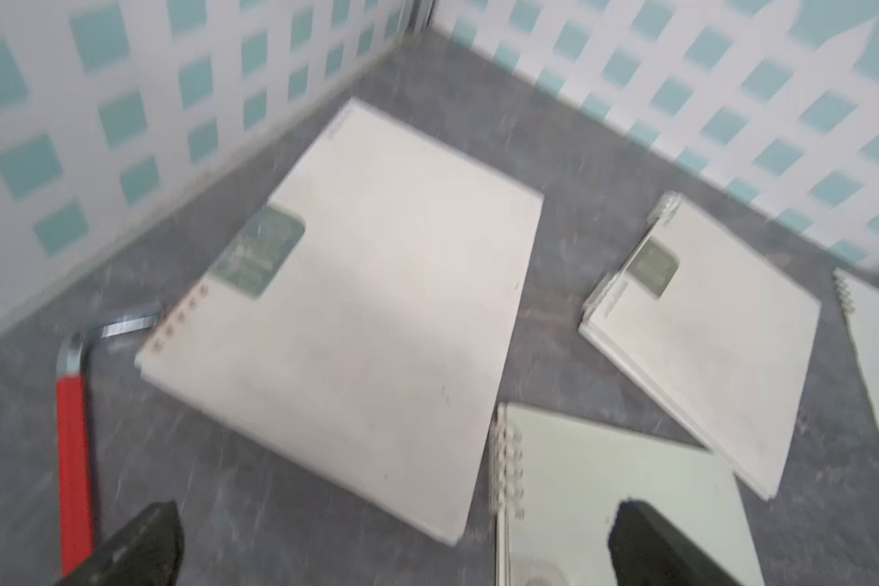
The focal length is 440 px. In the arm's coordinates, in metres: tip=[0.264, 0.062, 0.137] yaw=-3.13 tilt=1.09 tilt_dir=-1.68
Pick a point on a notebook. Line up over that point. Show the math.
Notebook: pixel (337, 338)
Spot straight below the gripper: (323, 574)
Error right in the image ≈ -0.002 m
Error up in the image ≈ 0.110 m
Image right, in the arm's axes = (cos(yaw), sin(yaw)) = (cos(-3.13), sin(-3.13)) = (-1.000, -0.012)
Image up, in the arm's axes = (-sin(yaw), cos(yaw)) = (0.012, -1.000)
Move = error right * image right + error up * image up = -0.002 * (-1.000, -0.012) + 0.110 * (0.012, -1.000) = (0.003, -0.110) m
New position = tip + move = (0.264, 0.062) + (0.003, -0.110) = (0.267, -0.048) m
Length of the move = sqrt(0.003^2 + (-0.110)^2) = 0.110 m
Lined up to begin with (within 0.02 m)? 0.110 >= 0.02, so no
